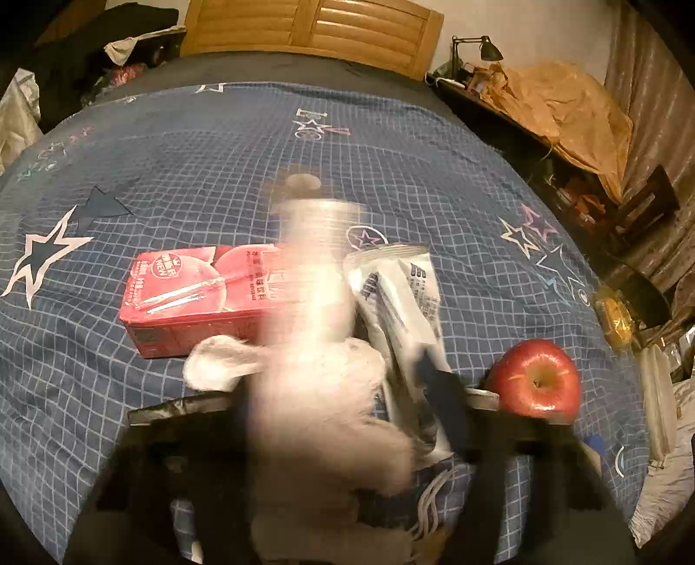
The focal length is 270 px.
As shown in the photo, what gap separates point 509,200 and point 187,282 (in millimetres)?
466

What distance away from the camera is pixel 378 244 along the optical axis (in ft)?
0.79

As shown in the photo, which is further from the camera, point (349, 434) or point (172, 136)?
point (172, 136)

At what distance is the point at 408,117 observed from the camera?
20.73 inches

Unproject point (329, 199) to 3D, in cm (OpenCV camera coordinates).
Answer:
(-2.2, -9.0, 26.5)

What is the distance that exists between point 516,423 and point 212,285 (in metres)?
0.15

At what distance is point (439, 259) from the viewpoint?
0.24 meters

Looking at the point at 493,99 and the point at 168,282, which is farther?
the point at 493,99

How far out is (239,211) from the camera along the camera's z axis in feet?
0.73

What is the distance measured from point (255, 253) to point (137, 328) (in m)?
0.08

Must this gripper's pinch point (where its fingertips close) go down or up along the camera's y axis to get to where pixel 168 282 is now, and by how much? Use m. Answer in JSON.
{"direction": "up", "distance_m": 0.037}

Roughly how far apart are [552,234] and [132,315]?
53.0 centimetres

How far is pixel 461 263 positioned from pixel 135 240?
1.000 ft

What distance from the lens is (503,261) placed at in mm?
269

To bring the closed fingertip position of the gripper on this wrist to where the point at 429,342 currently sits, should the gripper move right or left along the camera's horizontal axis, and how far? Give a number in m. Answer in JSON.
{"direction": "right", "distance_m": 0.040}

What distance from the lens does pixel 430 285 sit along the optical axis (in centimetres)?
15.6

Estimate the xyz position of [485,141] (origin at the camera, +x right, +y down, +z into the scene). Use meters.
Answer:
(0.628, -0.678, 0.994)

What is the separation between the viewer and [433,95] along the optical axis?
999mm

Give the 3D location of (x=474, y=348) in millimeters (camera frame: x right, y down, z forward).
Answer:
(98, 49, 191)

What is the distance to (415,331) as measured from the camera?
5.18 inches

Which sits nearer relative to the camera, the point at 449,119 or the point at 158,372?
the point at 158,372

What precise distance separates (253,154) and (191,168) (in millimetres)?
81

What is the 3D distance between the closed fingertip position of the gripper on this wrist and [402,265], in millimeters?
62

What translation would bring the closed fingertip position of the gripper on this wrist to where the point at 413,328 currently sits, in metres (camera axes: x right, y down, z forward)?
(0.032, -0.013, 0.002)

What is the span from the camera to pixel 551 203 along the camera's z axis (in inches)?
31.79

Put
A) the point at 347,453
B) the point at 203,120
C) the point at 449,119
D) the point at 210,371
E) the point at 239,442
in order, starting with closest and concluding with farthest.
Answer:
the point at 239,442, the point at 347,453, the point at 210,371, the point at 203,120, the point at 449,119

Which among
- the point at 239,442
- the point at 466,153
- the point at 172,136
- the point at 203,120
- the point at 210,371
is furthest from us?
the point at 466,153
